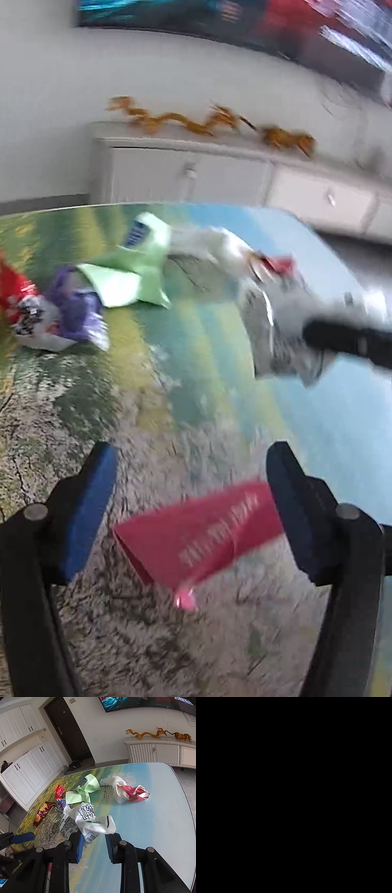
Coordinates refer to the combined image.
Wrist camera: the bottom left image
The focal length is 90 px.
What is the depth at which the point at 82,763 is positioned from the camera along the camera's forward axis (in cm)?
204.9

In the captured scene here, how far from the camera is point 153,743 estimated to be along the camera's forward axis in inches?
27.74

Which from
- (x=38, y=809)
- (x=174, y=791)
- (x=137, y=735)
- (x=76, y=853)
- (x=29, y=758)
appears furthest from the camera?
(x=29, y=758)

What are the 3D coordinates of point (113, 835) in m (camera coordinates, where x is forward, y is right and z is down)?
(0.089, 0.016, 0.041)

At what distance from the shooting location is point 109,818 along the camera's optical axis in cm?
9.6

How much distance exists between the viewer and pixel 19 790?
50.84 inches

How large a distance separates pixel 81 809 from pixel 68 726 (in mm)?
2331

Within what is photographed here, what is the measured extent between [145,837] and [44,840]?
0.781ft

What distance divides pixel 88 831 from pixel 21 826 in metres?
0.396

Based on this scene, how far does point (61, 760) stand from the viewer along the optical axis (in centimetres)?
220.9

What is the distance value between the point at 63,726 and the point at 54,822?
7.796 ft

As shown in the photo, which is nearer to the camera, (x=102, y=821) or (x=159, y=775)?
(x=102, y=821)

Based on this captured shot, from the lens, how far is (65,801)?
23.3 centimetres

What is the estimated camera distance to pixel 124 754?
1.211 m

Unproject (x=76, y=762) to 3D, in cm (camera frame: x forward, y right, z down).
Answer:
(202.6, -50.1, -77.6)

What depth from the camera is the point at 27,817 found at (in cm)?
32.6

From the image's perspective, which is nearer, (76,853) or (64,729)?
(76,853)

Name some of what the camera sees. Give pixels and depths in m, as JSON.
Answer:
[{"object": "crumpled white bag", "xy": [87, 820], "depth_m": 0.116}]
